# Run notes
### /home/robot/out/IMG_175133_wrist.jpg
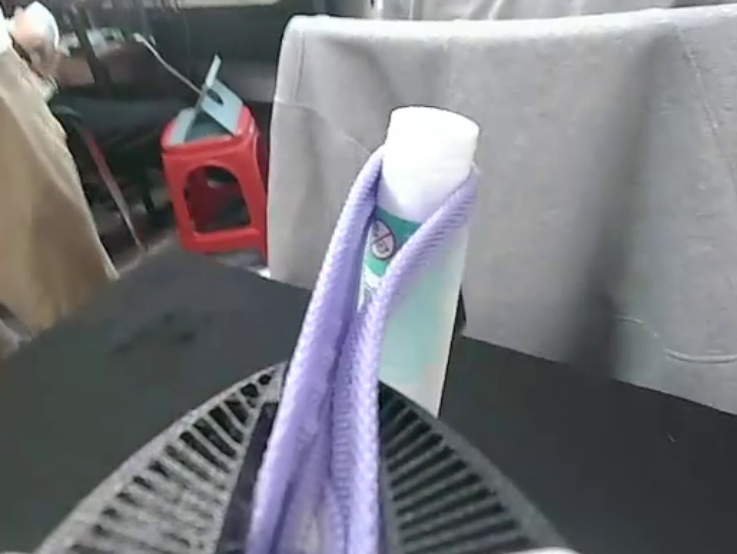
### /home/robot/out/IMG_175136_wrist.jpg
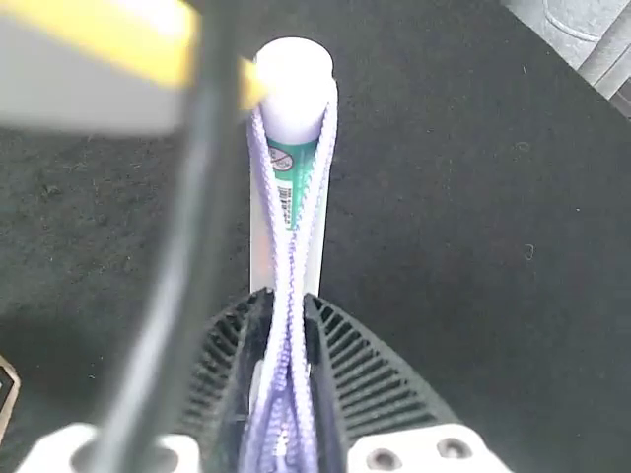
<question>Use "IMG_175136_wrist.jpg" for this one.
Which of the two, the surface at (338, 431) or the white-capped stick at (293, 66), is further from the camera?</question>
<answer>the white-capped stick at (293, 66)</answer>
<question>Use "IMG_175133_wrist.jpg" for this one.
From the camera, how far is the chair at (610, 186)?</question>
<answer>0.584 m</answer>
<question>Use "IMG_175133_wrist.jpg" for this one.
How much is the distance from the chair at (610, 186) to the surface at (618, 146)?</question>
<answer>0.037 m</answer>
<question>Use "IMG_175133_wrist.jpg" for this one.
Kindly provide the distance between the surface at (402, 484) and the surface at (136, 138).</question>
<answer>2.035 m</answer>
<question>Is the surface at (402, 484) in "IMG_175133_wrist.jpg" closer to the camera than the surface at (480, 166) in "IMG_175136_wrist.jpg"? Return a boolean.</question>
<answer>true</answer>
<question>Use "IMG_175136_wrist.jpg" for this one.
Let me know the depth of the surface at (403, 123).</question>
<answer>0.370 m</answer>
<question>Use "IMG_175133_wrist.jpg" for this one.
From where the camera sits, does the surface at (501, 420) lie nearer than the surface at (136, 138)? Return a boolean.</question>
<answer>true</answer>
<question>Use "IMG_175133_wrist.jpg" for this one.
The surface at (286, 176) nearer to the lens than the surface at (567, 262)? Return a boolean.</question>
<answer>false</answer>
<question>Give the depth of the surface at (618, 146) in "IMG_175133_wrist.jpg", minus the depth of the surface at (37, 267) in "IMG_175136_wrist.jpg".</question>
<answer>0.256 m</answer>
